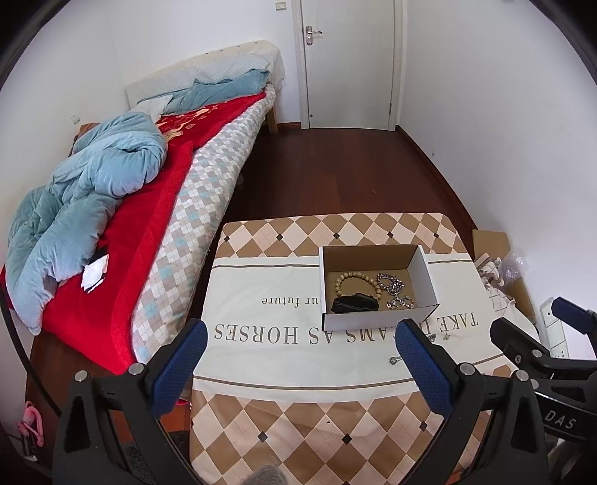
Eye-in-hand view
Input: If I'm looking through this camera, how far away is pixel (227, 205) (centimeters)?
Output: I'd estimate 67.4 cm.
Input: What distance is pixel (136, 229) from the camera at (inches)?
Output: Roughly 18.5 in from the viewpoint.
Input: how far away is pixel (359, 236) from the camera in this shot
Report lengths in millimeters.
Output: Roughly 479 mm.
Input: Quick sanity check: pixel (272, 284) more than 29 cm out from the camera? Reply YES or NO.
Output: YES.
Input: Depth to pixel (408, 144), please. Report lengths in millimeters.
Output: Its depth is about 1747 mm.
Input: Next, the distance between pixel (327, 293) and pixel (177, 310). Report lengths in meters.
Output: Just about 0.304 m.
